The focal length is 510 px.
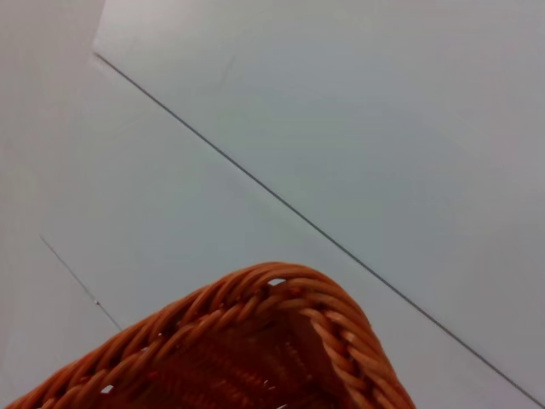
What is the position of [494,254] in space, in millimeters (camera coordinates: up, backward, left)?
(-51, -546, -227)

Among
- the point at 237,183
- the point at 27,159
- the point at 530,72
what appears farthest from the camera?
the point at 27,159

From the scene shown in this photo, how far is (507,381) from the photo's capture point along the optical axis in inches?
21.23

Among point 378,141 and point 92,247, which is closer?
point 378,141

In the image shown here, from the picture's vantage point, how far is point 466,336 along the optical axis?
562mm

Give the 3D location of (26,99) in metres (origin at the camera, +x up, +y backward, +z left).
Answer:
(0.220, -1.077, 0.520)

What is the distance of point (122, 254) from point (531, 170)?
25.30 inches

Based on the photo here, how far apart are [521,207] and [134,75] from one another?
63.7 cm

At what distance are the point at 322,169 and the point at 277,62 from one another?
0.164m

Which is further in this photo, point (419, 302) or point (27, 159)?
point (27, 159)

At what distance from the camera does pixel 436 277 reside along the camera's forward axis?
0.579 meters

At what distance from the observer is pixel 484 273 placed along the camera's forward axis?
0.553 m

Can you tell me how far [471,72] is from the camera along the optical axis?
55.5 centimetres

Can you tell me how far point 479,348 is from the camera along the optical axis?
1.820 feet

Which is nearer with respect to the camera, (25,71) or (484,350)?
(484,350)

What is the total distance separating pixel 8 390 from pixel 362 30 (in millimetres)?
1012

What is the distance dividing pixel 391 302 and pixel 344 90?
0.264 meters

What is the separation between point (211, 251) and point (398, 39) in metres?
0.388

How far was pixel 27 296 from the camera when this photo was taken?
1.056m

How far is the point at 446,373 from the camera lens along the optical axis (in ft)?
1.873

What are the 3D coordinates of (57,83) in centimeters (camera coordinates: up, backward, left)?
(23.8, -101.2, 42.9)

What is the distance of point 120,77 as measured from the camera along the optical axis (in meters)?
0.898

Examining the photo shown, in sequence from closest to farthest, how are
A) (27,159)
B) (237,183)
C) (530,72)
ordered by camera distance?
(530,72) → (237,183) → (27,159)
